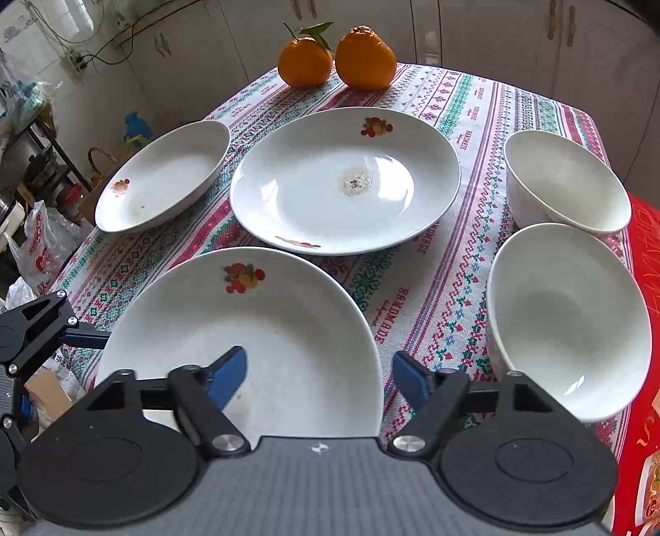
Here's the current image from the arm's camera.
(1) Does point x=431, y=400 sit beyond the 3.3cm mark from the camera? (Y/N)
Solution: Y
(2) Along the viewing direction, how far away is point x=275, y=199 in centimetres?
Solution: 25.0
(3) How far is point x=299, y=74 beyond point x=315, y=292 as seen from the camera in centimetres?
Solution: 18.7
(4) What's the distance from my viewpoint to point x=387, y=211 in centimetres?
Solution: 22.5
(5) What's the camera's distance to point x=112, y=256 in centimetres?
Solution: 27.4
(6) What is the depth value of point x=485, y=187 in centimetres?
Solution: 22.5
